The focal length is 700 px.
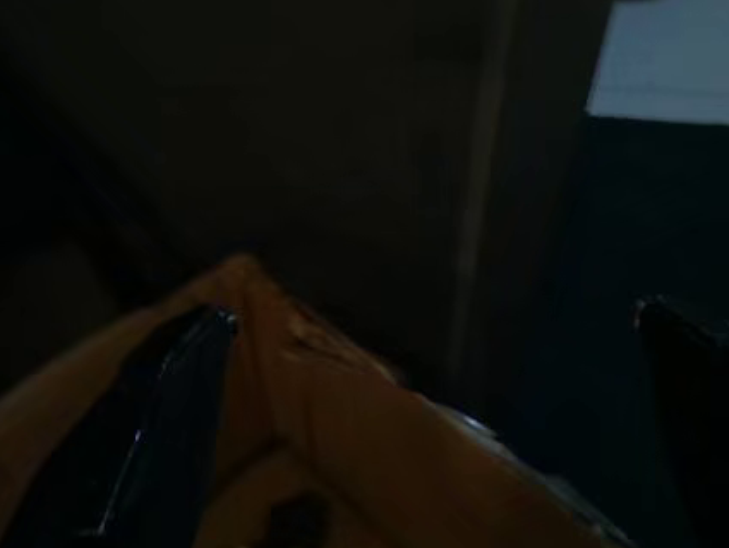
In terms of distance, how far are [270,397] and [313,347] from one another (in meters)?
0.10

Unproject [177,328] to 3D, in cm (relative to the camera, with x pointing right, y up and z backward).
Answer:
(-2.6, -0.8, -10.0)

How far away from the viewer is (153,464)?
77 mm

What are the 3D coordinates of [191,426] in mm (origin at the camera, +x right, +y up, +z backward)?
(-21, -19, -90)

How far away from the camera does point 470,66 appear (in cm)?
37.7

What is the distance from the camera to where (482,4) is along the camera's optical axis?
34.9 centimetres

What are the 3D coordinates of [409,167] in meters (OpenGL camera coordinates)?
(0.028, 0.067, -0.439)

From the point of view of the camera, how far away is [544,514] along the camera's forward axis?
31.6 cm

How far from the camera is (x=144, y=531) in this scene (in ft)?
0.24

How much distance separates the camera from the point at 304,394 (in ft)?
1.42

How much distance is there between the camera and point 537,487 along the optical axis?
12.36 inches

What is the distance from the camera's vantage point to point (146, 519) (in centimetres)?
7.5

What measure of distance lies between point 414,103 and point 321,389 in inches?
6.77

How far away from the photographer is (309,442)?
18.43 inches

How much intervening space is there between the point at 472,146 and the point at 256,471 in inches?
10.50
